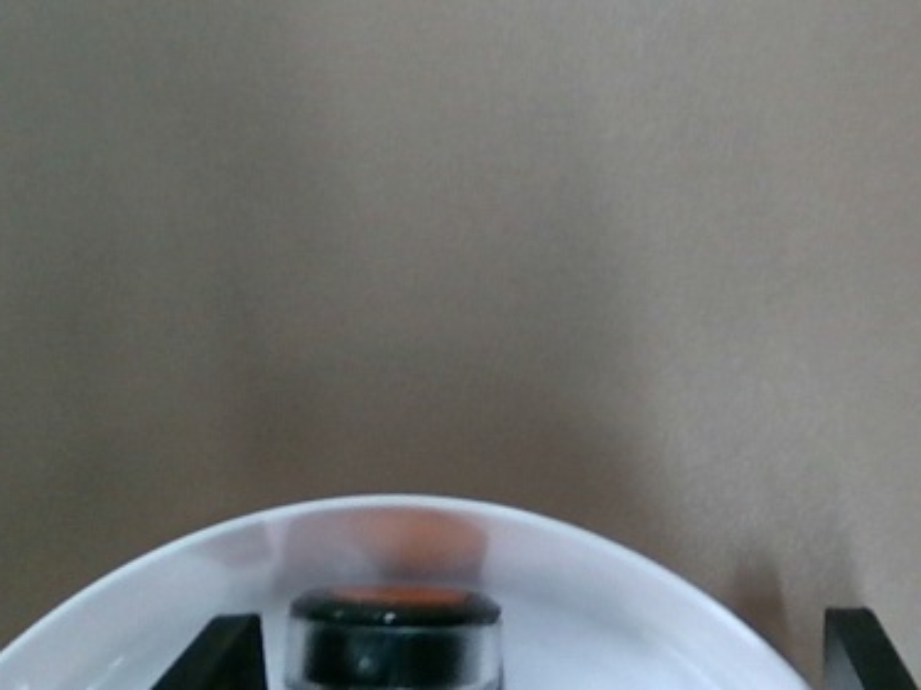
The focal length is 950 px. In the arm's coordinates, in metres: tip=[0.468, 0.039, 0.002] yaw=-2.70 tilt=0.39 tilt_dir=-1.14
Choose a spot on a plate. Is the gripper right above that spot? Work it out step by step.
Plate: at (661, 686)
Spot straight below the gripper: (542, 644)
Error right in the picture ~ 0.020 m
Error up in the picture ~ -0.007 m
Picture right, in the arm's axes = (cos(yaw), sin(yaw)) = (cos(-2.70), sin(-2.70)) = (-0.904, -0.427)
Picture up, in the arm's axes = (-sin(yaw), cos(yaw)) = (0.427, -0.904)
Move = error right * picture right + error up * picture up = 0.020 * (-0.904, -0.427) + (-0.007) * (0.427, -0.904) = (-0.021, -0.002) m
Target = tip + move = (0.468, 0.039) + (-0.021, -0.002) = (0.447, 0.037) m
Length of the move = sqrt((-0.021)**2 + (-0.002)**2) = 0.021 m
Lined up (within 0.02 m)? 0.021 >= 0.02, so no
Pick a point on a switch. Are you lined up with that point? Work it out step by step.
Switch: at (394, 686)
Spot straight below the gripper: (542, 644)
Error right in the picture ~ -0.022 m
Error up in the picture ~ -0.004 m
Picture right, in the arm's axes = (cos(yaw), sin(yaw)) = (cos(-2.70), sin(-2.70)) = (-0.904, -0.427)
Picture up, in the arm's axes = (-sin(yaw), cos(yaw)) = (0.427, -0.904)
Move = error right * picture right + error up * picture up = -0.022 * (-0.904, -0.427) + (-0.004) * (0.427, -0.904) = (0.018, 0.013) m
Target = tip + move = (0.468, 0.039) + (0.018, 0.013) = (0.486, 0.052) m
Length of the move = sqrt(0.018**2 + 0.013**2) = 0.022 m
Lined up (within 0.02 m)? 0.022 >= 0.02, so no
